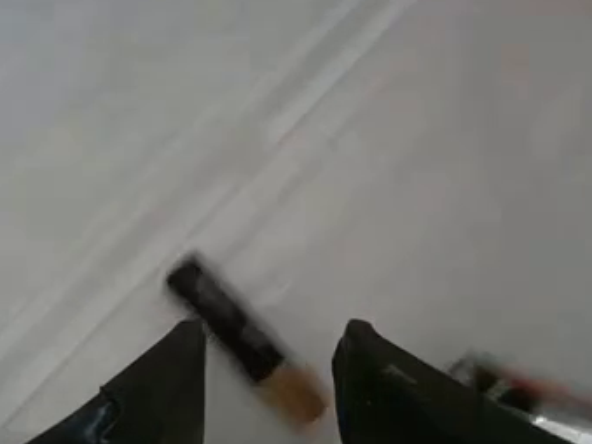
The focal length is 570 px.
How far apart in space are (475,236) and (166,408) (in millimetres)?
99

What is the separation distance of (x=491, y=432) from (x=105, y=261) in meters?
0.09

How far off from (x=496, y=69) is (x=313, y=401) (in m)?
0.10

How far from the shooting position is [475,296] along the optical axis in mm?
140

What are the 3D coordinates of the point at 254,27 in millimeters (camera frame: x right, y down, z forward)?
(-12, -52, 153)

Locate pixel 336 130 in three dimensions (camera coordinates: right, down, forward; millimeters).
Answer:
(9, -23, 148)

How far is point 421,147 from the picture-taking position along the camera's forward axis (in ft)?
0.49

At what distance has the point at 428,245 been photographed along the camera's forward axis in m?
0.14

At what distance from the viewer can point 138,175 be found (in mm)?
134

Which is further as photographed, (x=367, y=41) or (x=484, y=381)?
(x=367, y=41)

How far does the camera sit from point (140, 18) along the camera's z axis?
14.8 cm

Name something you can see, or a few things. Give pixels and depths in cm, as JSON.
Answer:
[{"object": "small battery", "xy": [243, 339], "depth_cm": 12.0}]

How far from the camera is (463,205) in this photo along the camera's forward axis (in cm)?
14.7

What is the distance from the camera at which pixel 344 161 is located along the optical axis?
0.477ft

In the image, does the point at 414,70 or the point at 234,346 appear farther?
the point at 414,70

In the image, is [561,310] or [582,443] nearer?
[582,443]

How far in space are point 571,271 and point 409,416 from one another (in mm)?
91

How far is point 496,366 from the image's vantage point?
0.440 feet
